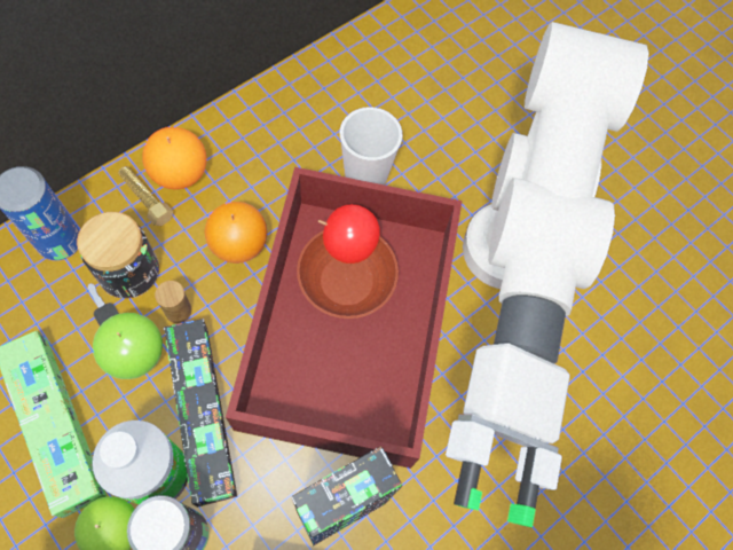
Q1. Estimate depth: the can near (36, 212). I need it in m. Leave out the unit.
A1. 0.75

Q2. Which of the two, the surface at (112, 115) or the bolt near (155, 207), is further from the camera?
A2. surface at (112, 115)

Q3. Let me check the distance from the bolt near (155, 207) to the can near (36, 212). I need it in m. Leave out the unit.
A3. 0.15

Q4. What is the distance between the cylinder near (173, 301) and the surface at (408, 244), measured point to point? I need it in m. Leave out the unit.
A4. 0.29

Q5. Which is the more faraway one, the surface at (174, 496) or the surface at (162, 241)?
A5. surface at (162, 241)

